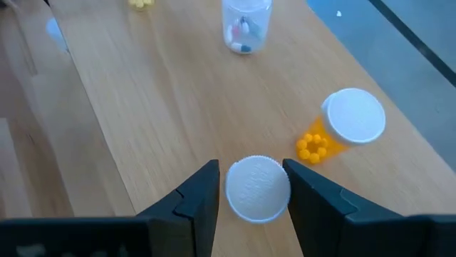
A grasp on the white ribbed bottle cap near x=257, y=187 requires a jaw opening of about 2.6 centimetres.
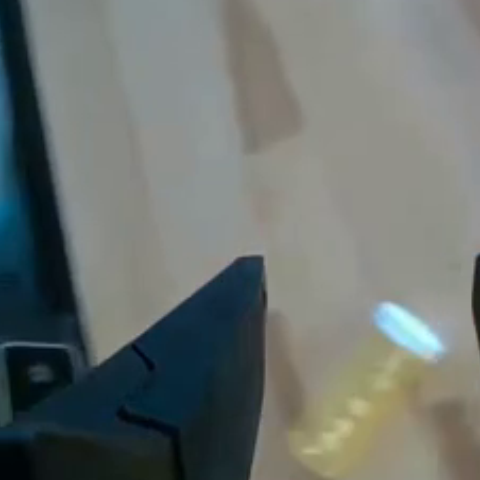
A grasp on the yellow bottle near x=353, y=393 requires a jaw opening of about 2.6 centimetres.
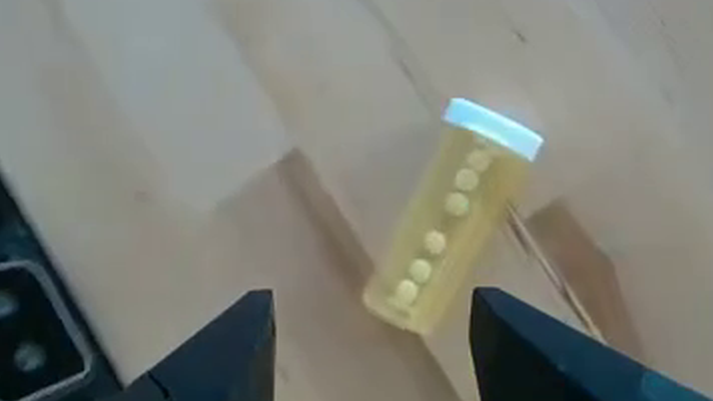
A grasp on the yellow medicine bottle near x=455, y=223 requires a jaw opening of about 2.6 centimetres.
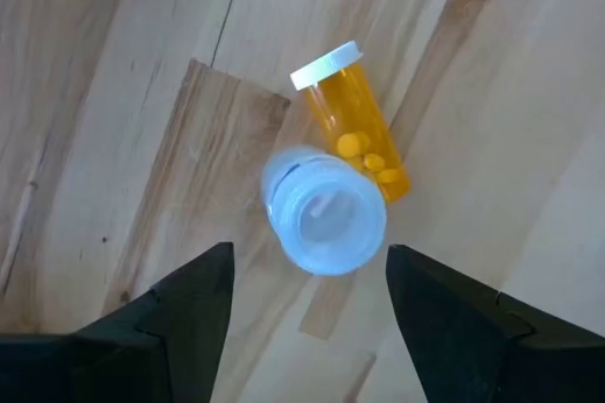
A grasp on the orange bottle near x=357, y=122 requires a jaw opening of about 2.3 centimetres.
